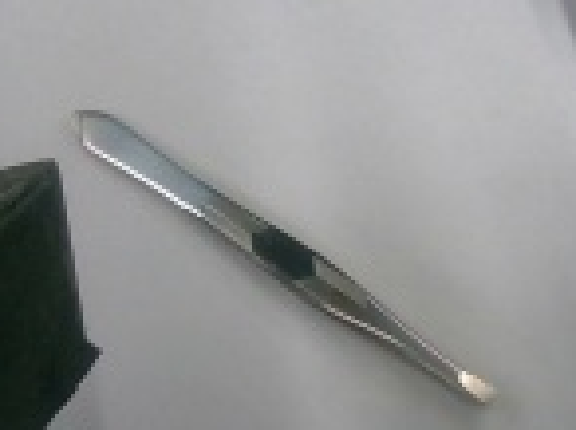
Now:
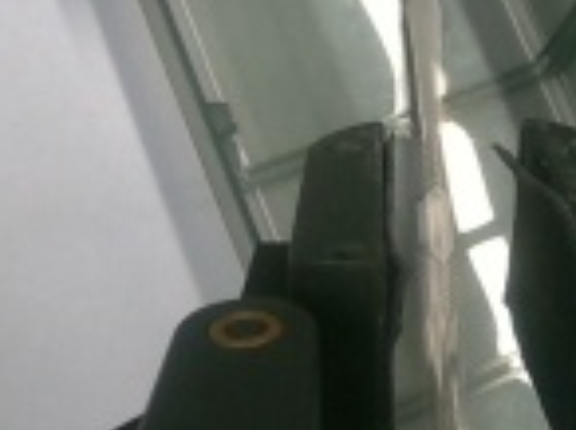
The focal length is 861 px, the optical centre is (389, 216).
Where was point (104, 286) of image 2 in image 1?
[563, 253]
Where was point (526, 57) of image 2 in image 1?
out of view
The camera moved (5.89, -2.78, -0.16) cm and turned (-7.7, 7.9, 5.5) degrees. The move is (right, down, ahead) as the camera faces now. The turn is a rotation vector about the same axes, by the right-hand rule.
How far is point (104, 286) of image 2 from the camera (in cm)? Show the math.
Match in image 1: (563, 253)
Lens distortion: small
Corrected for the turn = (563, 253) rotated by (7.7, -7.9, -5.5) degrees = (440, 126)
Shift in x = 440 - 104 = 336 px
Pixels from centre = 440 - 389 = 51 px
Depth = (focal length * move right - pixels from centre * move ahead) / shift = (861 * 5.89 - 51 * (-0.16)) / 336 = (5071.29 - (-8.16)) / 336 = 5079.45 / 336 = 15.1 cm
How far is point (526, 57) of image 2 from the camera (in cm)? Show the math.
Match in image 1: out of view, so can't triangulate
Depth by eye: about 16.4 cm
